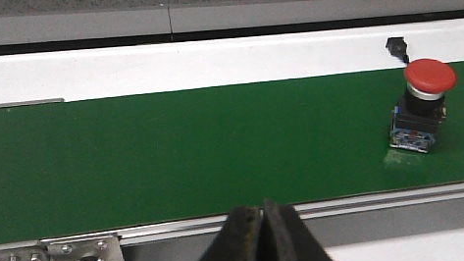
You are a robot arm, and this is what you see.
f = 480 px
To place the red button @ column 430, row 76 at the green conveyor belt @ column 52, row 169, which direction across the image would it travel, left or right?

Left.

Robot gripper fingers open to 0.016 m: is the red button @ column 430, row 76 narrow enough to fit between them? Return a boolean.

False

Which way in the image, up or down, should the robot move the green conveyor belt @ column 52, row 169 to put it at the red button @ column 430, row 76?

Up.

